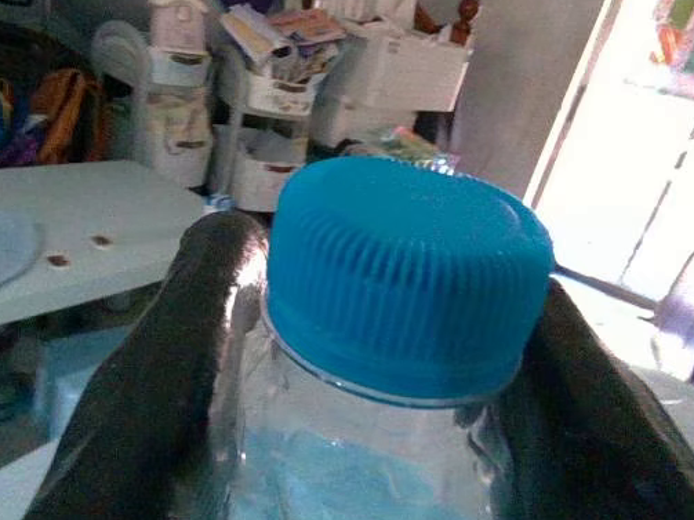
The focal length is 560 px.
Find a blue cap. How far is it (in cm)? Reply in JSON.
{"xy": [409, 272], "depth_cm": 5.8}
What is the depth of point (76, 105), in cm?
134.9
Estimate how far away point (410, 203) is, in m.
0.067
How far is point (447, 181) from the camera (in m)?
0.075
